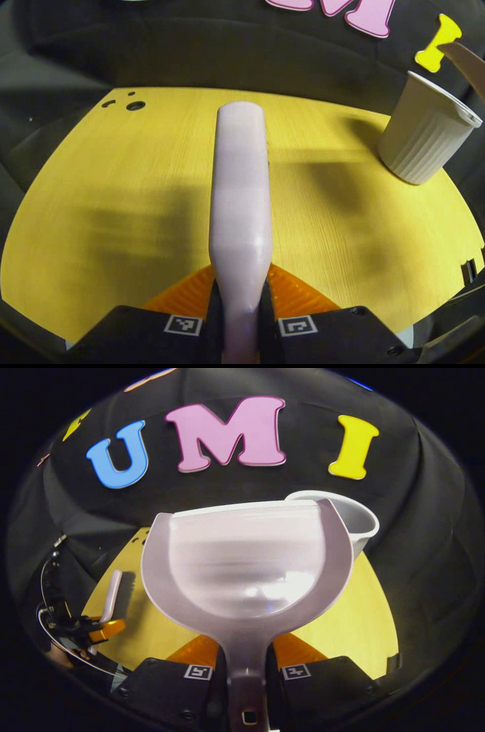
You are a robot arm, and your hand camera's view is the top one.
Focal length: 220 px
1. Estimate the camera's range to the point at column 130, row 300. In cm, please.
About 17.7 cm.
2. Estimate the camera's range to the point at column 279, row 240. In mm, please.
About 258 mm.
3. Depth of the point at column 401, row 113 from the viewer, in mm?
About 332 mm.
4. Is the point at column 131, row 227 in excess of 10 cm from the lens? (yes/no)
Yes.
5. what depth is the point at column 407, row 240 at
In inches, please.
About 10.5 in.
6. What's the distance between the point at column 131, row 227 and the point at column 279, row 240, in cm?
About 19.0 cm.
